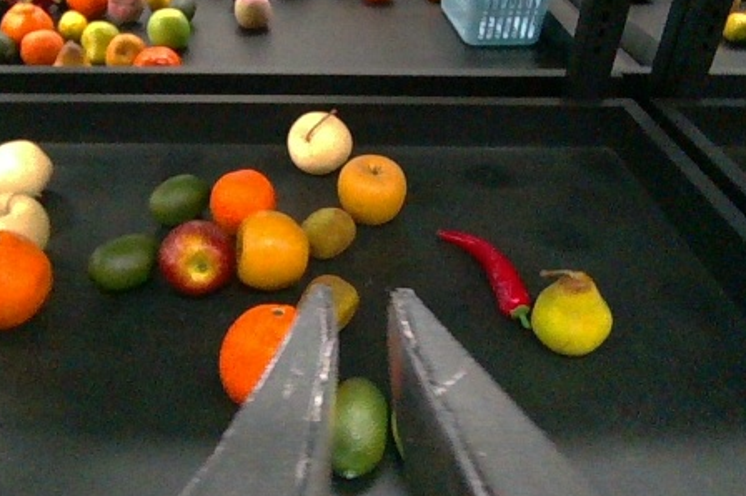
Grasp planning: width of the yellow-green fruit @ (x=570, y=312), in m? Just the number.
Answer:
0.074
